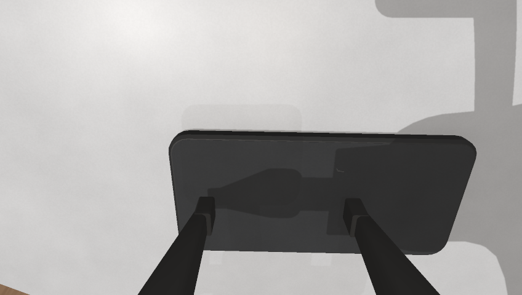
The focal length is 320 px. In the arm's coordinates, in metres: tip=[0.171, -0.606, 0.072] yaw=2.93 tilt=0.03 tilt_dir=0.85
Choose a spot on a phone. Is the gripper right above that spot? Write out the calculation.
Phone: at (314, 186)
Spot straight below the gripper: (279, 199)
Gap right in the image ≈ 0.018 m
Gap up in the image ≈ 0.008 m
Image right, in the arm's axes = (cos(yaw), sin(yaw)) = (cos(2.93), sin(2.93)) = (-0.978, 0.210)
Image up, in the arm's axes = (-sin(yaw), cos(yaw)) = (-0.210, -0.978)
Move = gap right × image right + gap up × image up = 0.018 × (-0.978, 0.210) + 0.008 × (-0.210, -0.978) = (-0.019, -0.004) m
Target = tip + move = (0.171, -0.606) + (-0.019, -0.004) = (0.152, -0.610) m
Length of the move = √((-0.019)² + (-0.004)²) = 0.019 m
Lined up (within 0.02 m)? 0.019 < 0.02, so yes
